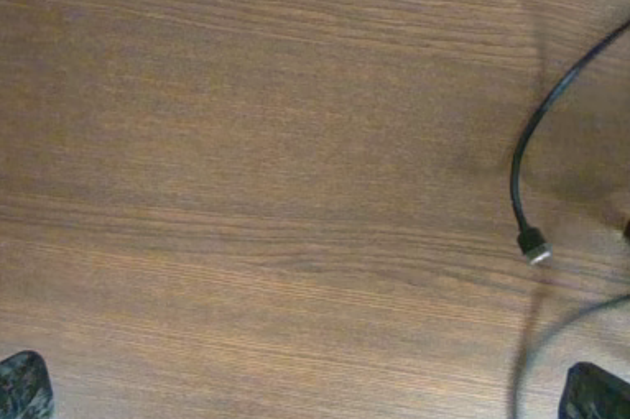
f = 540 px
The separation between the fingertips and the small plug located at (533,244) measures 32.9 cm.
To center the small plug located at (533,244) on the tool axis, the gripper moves 15.6 cm right and 12.7 cm down.
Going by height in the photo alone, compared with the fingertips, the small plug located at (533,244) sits higher.
